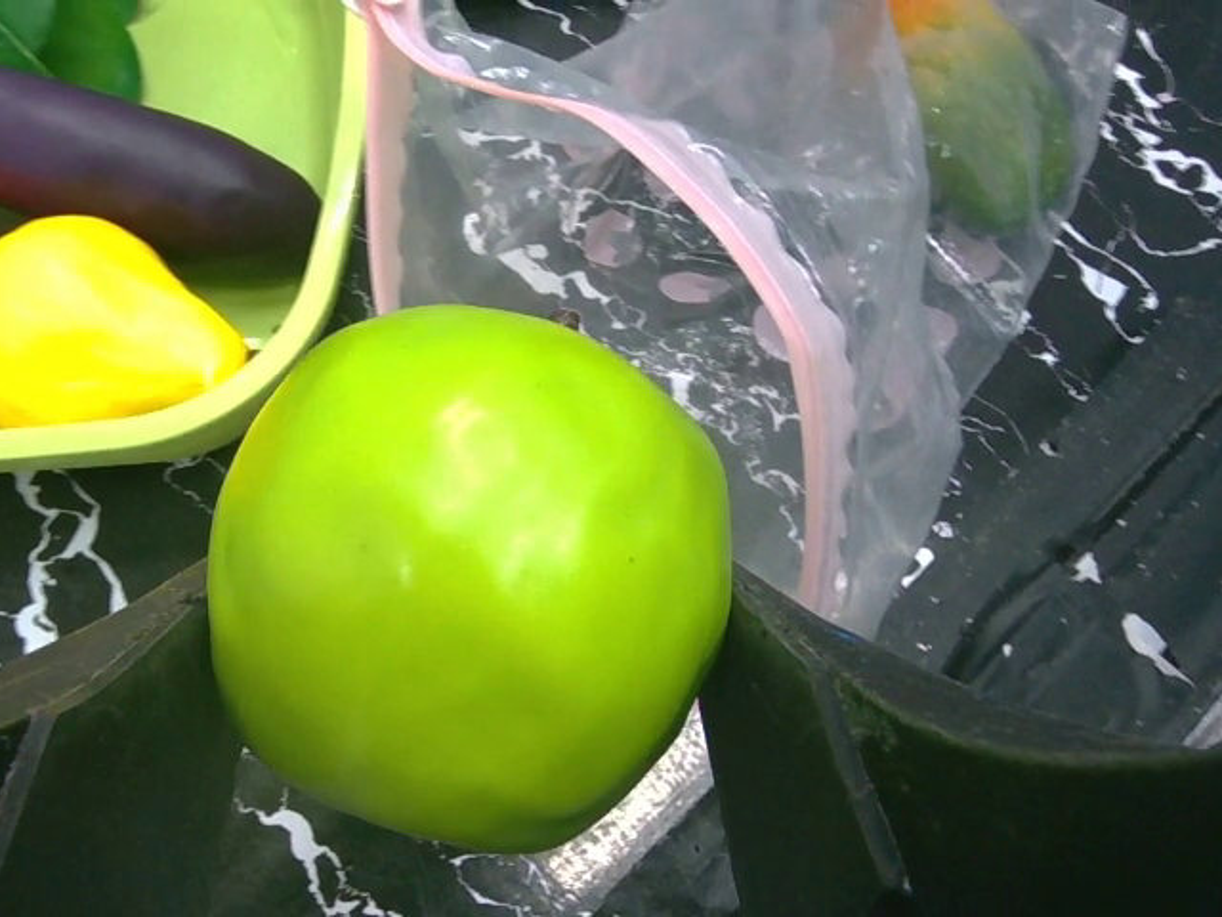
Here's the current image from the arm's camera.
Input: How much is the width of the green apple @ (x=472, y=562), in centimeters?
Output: It's about 6.8 centimeters across.
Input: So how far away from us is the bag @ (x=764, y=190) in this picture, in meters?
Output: I'd estimate 0.150 meters.
